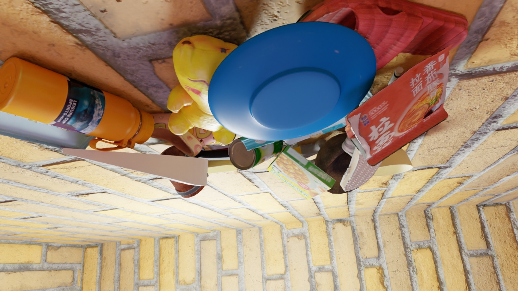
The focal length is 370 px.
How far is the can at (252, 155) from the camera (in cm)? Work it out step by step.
Endpoints: (228, 146), (281, 150)
Actual size ≈ 11.2 cm
Size in the image = √((281 - 228)² + (150 - 146)²) = 53 px
Depth = focal length × actual size / size in the image = 370 × 11.2 / 53 = 78.2 cm
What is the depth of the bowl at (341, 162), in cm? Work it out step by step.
Endpoints: (321, 146), (363, 184)
Actual size ≈ 13.7 cm
Size in the image = √((363 - 321)² + (184 - 146)²) = 57 px
Depth = focal length × actual size / size in the image = 370 × 13.7 / 57 = 88.9 cm
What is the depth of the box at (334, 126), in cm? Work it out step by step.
Endpoints: (243, 142), (372, 95)
Actual size ≈ 25.2 cm
Size in the image = √((372 - 243)² + (142 - 95)²) = 137 px
Depth = focal length × actual size / size in the image = 370 × 25.2 / 137 = 68.1 cm
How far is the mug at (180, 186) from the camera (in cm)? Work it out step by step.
Endpoints: (167, 148), (194, 195)
Actual size ≈ 13.2 cm
Size in the image = √((194 - 167)² + (195 - 148)²) = 54 px
Depth = focal length × actual size / size in the image = 370 × 13.2 / 54 = 90.4 cm
